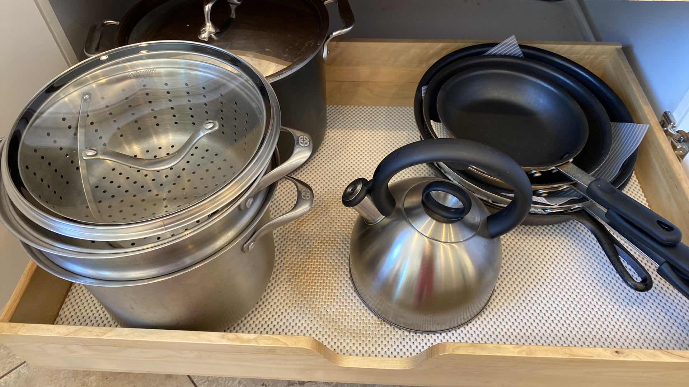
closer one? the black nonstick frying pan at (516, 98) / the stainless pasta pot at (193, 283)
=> The stainless pasta pot.
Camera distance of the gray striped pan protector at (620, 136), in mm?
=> Approximately 779 mm.
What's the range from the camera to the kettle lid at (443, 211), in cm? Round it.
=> Approximately 59 cm.
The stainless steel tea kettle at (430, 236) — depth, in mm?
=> Approximately 598 mm.
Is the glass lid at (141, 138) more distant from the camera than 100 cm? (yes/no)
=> No.
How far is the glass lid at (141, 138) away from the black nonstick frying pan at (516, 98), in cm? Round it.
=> Approximately 50 cm.
